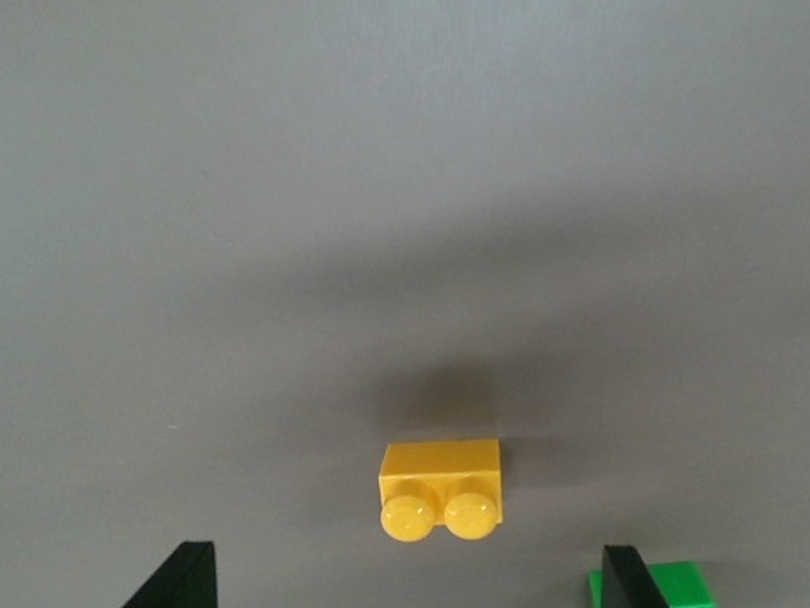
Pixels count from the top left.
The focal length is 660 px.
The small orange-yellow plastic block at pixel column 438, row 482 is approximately 5.9 centimetres in width.
